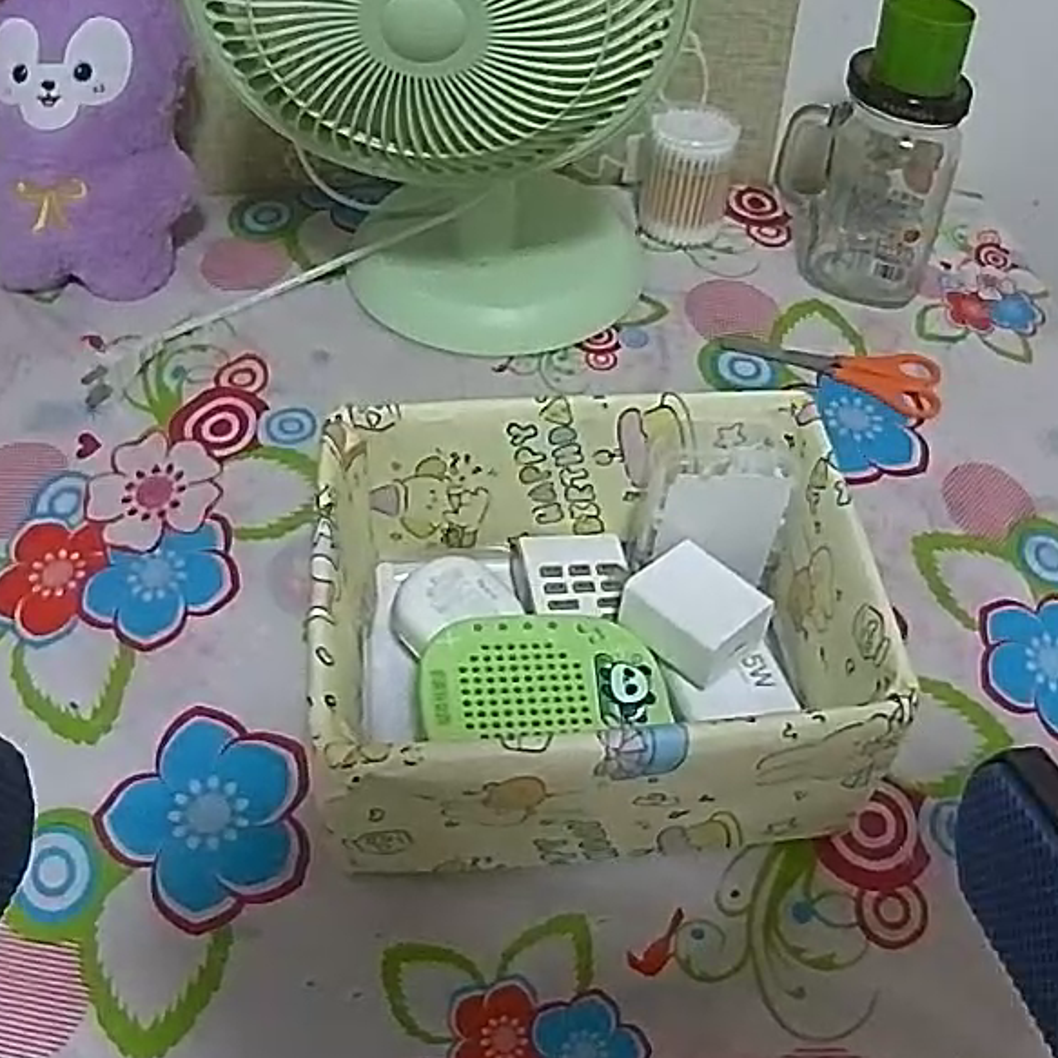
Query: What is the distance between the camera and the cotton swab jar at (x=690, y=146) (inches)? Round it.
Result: Roughly 25 inches from the viewpoint.
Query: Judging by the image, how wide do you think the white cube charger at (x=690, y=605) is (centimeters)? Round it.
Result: I'd put it at 5 centimeters.
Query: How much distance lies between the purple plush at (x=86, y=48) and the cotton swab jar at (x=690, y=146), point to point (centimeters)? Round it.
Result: Close to 36 centimeters.
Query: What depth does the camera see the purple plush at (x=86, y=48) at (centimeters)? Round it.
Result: I'd say 57 centimeters.
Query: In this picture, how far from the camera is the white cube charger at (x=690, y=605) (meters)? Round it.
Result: Roughly 0.41 meters from the viewpoint.
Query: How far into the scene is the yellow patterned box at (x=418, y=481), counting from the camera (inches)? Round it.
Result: Estimated at 18 inches.
